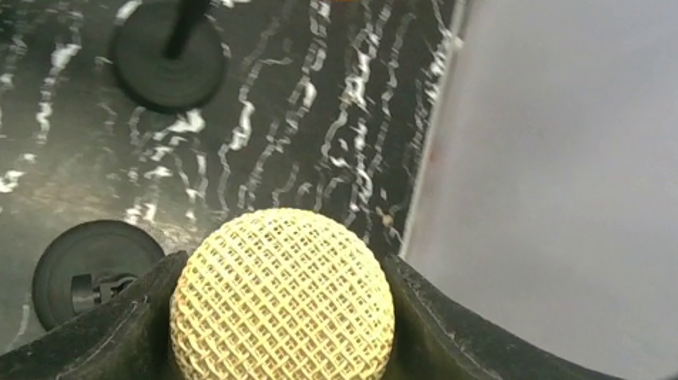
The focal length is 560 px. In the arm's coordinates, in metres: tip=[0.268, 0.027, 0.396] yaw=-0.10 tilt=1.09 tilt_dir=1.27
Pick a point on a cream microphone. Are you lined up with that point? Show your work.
Cream microphone: at (279, 326)
Spot straight below the gripper: (284, 266)
Offset right in the picture: about -0.014 m
Offset up in the picture: about -0.013 m
Picture right, in the arm's axes = (cos(yaw), sin(yaw)) = (cos(-0.10), sin(-0.10)) = (0.995, -0.100)
Picture up, in the arm's axes = (-sin(yaw), cos(yaw)) = (0.100, 0.995)
Move = offset right * picture right + offset up * picture up = -0.014 * (0.995, -0.100) + (-0.013) * (0.100, 0.995) = (-0.015, -0.012) m
Goal = tip + move = (0.268, 0.027) + (-0.015, -0.012) = (0.253, 0.015) m
Distance to move = sqrt((-0.015)^2 + (-0.012)^2) = 0.019 m
Lined up (within 0.02 m)? 0.019 < 0.02, so yes
